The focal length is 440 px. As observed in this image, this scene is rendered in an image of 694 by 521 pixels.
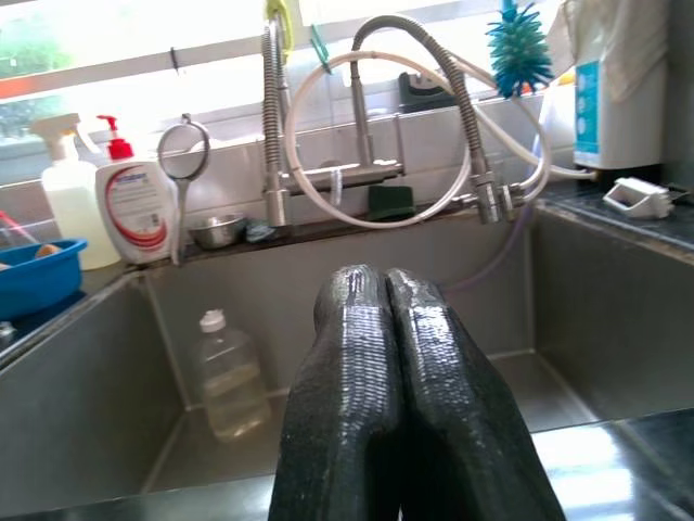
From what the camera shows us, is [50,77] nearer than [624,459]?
No

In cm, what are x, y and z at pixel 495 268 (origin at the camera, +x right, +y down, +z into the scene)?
(20.2, 1.2, 58.9)

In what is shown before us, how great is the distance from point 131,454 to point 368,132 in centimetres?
47.1

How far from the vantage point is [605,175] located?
0.502m

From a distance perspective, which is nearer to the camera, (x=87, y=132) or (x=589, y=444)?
(x=589, y=444)

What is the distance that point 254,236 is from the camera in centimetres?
57.3

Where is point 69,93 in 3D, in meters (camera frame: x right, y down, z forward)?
(-0.393, -0.235, 0.609)

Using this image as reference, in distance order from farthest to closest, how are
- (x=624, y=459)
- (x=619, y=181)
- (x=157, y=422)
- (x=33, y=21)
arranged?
(x=33, y=21) > (x=157, y=422) > (x=619, y=181) > (x=624, y=459)

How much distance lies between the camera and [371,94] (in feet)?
2.143

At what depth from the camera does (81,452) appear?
1.319ft

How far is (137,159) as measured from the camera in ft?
1.833

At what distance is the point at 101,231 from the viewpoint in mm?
581

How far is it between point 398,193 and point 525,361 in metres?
0.298

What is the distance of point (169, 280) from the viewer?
58.3 cm

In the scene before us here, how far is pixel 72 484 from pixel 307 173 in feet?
1.349

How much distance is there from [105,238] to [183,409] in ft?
0.869

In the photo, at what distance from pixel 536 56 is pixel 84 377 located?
1.810 feet

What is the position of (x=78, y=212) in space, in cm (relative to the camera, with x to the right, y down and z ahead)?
(-35.9, -6.4, 57.5)

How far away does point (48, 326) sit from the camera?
15.89 inches

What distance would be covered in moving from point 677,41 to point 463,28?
266 mm

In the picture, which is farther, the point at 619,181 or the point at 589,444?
the point at 619,181

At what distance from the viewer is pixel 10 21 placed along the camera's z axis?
2.033 feet

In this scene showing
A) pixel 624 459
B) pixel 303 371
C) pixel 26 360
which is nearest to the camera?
pixel 303 371
